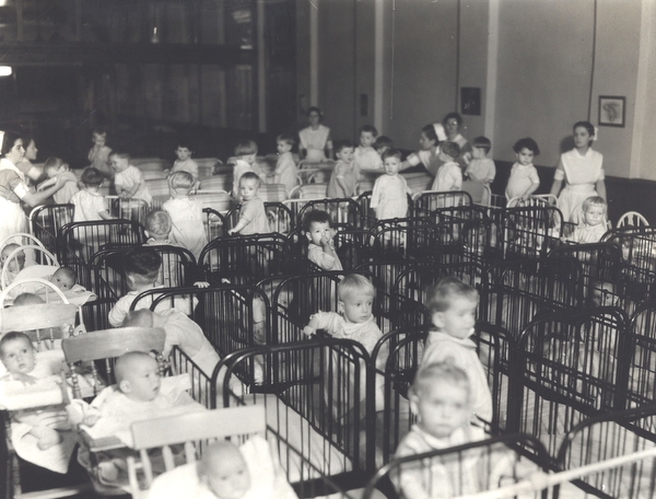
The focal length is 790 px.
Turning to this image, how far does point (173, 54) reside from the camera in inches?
763

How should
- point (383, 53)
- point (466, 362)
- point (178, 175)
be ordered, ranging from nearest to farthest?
point (466, 362), point (178, 175), point (383, 53)

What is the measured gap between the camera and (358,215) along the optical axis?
1060 cm

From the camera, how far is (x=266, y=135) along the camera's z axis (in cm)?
2048

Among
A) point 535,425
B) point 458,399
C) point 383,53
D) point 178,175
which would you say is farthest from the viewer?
point 383,53

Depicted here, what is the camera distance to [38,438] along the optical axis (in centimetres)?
441

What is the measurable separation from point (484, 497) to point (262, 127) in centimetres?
1847

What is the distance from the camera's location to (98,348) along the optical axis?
4.22m

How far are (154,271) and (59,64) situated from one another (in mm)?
14407

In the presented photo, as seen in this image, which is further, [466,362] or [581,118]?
[581,118]

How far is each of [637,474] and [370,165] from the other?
8943 millimetres

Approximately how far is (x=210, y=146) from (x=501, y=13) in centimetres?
937

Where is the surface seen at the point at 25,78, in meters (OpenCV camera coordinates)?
(-6.98, -3.95, 18.31)

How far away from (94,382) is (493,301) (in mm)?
4766

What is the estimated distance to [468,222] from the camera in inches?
335

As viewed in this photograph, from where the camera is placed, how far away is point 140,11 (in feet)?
62.6

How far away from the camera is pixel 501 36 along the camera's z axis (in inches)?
520

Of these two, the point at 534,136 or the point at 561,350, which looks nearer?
the point at 561,350

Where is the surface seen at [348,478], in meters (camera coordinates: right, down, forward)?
(0.11, 1.28, 4.44)

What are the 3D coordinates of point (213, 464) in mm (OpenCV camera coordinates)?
(-428, 804, 2971)

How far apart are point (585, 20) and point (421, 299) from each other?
263 inches

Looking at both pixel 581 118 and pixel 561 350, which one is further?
pixel 581 118

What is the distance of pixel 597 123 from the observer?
11234 mm
